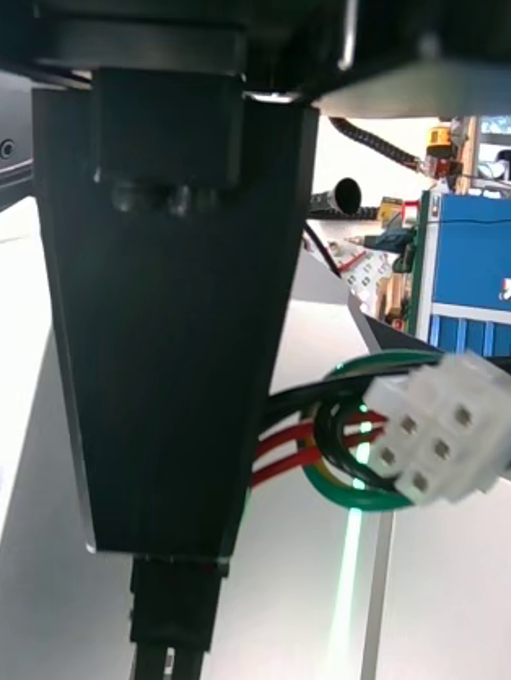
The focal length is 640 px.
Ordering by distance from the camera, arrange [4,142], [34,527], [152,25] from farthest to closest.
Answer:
[4,142]
[34,527]
[152,25]

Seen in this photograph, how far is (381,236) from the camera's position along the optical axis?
9.355 ft

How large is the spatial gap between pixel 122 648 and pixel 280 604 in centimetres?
4.8

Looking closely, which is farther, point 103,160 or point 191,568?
point 191,568

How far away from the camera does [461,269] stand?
252.5 centimetres

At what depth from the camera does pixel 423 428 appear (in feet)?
0.205

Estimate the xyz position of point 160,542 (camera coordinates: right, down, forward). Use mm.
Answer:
(-12, 26, 83)

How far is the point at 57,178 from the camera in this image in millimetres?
65

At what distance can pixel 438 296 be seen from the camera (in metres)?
2.515

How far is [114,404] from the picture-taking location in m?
0.076

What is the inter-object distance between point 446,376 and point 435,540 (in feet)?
0.586

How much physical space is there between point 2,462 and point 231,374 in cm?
13.0

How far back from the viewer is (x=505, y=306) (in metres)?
2.467

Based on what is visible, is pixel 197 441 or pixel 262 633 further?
pixel 262 633

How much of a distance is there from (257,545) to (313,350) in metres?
0.064

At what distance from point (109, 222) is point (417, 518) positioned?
187mm

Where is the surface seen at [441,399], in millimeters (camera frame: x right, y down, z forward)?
(18, 6, 63)

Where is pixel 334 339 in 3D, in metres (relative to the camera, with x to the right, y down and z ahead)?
(0.026, 0.000, 0.215)

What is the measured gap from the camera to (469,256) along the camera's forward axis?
2.531 metres

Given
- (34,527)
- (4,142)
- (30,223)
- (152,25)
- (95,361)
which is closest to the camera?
(152,25)

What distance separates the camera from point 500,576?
0.230 metres

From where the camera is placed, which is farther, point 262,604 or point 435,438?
point 262,604

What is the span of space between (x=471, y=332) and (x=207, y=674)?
2431 millimetres
